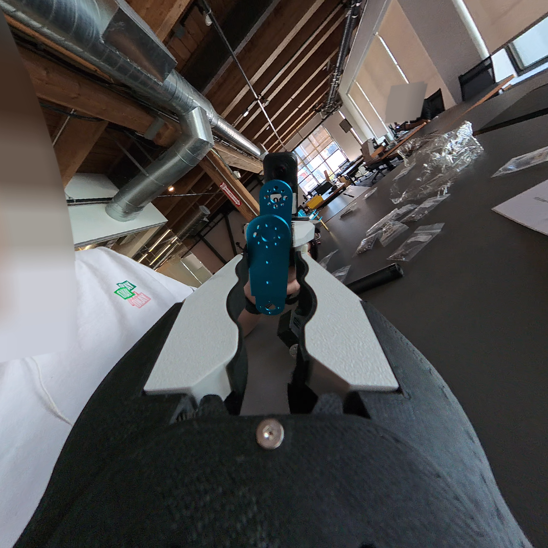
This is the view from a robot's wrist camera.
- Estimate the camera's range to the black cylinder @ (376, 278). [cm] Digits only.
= 26.3
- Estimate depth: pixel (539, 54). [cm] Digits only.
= 314.3
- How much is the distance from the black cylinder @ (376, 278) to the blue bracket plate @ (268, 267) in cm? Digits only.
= 16.6
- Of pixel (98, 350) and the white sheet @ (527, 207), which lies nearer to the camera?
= white sheet @ (527, 207)
